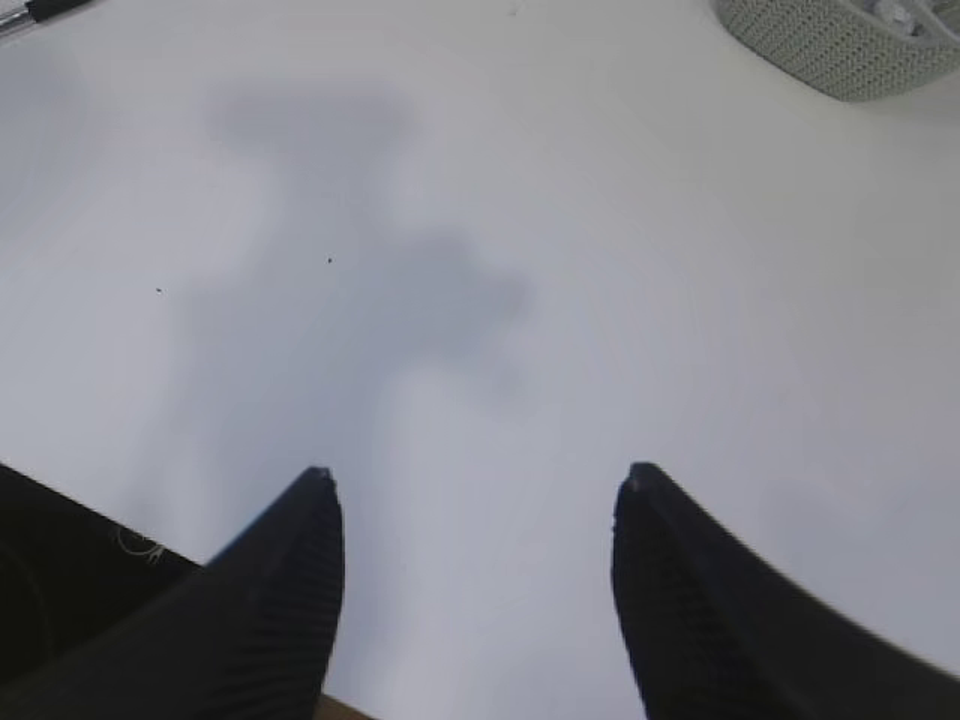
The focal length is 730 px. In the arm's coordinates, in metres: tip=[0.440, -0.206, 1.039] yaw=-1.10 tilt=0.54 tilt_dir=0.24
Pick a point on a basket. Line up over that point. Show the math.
Basket: pixel (834, 45)
Spot straight below the gripper: (399, 431)
Offset right in the picture ≈ 0.231 m
Offset up in the picture ≈ 0.205 m
Picture right, in the arm's axes = (cos(yaw), sin(yaw)) = (cos(-1.10), sin(-1.10)) = (0.454, -0.891)
Picture up, in the arm's axes = (-sin(yaw), cos(yaw)) = (0.891, 0.454)
Move = offset right × picture right + offset up × picture up = 0.231 × (0.454, -0.891) + 0.205 × (0.891, 0.454) = (0.288, -0.113) m
Goal = tip + move = (0.440, -0.206) + (0.288, -0.113) = (0.728, -0.319) m
Distance to move = √(0.288² + (-0.113)²) = 0.309 m
Lined up already (within 0.02 m)? 0.309 ≥ 0.02, so no
